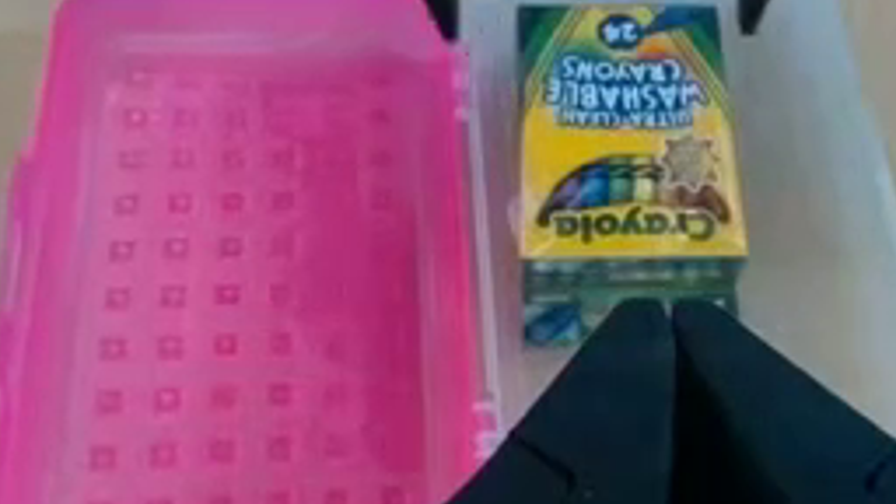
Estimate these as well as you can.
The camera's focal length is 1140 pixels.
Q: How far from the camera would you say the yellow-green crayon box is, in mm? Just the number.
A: 379
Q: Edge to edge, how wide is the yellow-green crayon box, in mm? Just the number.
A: 69
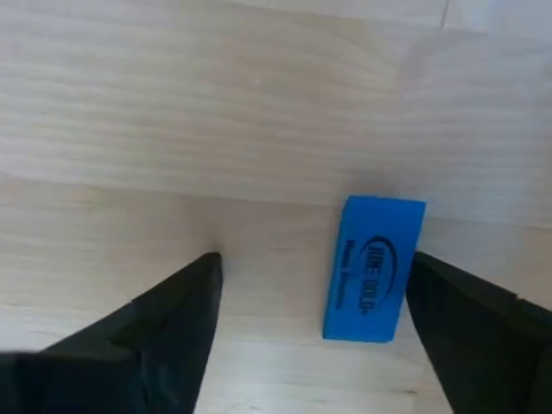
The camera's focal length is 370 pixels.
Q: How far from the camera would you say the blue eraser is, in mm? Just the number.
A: 94
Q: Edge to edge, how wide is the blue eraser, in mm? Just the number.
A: 20
